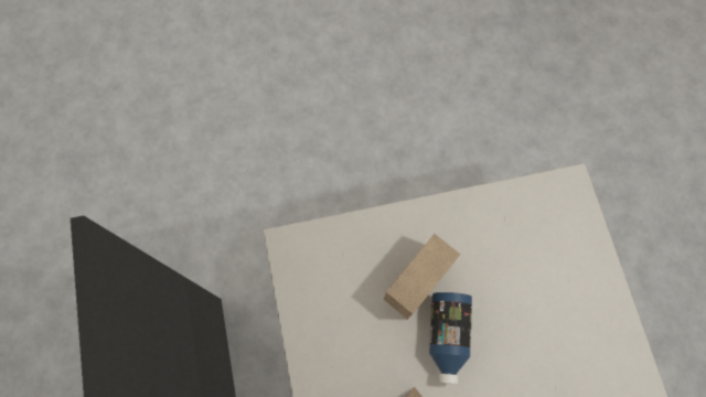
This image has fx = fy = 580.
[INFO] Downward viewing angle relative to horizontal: 73 deg
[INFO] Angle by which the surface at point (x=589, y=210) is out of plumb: 90 deg
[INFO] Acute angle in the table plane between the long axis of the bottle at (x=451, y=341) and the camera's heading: 5 deg
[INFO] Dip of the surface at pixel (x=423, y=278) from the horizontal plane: 0 deg
